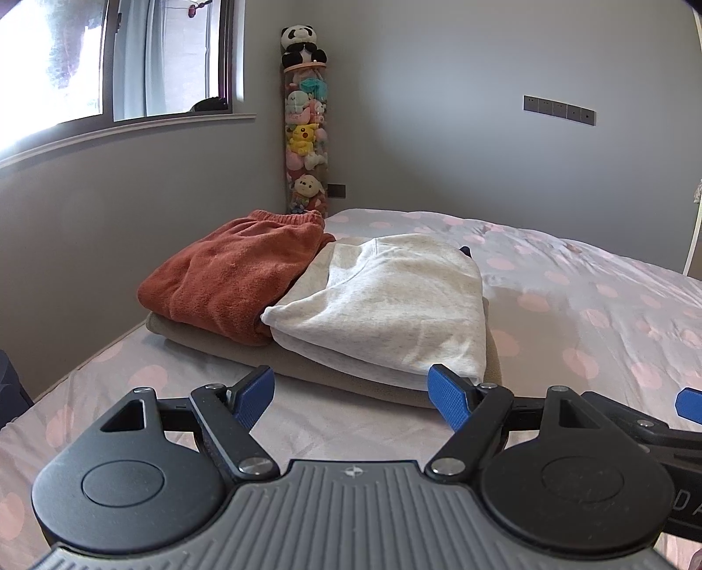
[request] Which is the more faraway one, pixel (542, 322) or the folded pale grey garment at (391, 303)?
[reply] pixel (542, 322)
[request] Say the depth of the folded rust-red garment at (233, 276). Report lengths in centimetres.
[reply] about 44.1 centimetres
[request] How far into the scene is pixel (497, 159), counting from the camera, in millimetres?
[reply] about 1595 millimetres
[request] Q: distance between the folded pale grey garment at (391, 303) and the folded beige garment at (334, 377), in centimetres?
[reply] about 12.0 centimetres
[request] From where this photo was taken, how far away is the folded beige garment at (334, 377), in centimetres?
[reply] about 40.5 centimetres
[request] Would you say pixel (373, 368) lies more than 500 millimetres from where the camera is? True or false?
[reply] false
